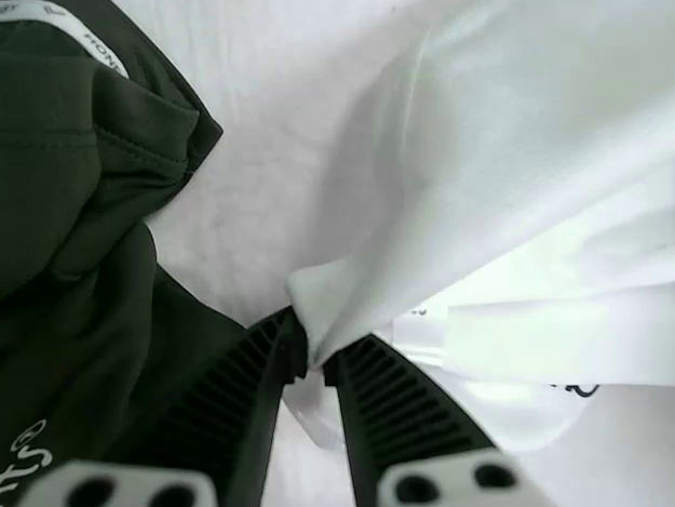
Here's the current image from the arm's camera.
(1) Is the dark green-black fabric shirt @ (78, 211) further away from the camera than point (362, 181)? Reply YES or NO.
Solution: NO
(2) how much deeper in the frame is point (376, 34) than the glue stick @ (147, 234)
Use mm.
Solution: not in view
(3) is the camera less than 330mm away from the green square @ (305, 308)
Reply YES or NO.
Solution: not visible
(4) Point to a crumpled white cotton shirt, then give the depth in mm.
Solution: (532, 156), 135mm
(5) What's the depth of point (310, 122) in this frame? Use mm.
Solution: 164
